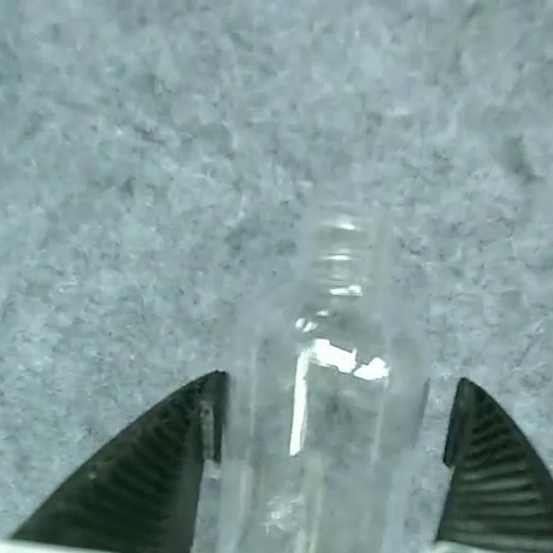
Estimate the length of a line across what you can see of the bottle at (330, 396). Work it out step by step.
Physical size ≈ 5.0 cm
Opposite edges: (232, 385), (424, 407)
Size in pixels = √((424 - 232)² + (407 - 385)²) = 193 px
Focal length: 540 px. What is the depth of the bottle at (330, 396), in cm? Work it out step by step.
Depth = focal length · physical size / size in pixels = 540 · 5.0 / 193 = 14.0 cm
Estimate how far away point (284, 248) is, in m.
0.13
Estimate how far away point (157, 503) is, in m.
0.09
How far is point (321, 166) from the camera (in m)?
0.13
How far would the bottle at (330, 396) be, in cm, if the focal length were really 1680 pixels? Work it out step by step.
Depth = focal length · physical size / size in pixels = 1680 · 5.0 / 193 = 43.5 cm
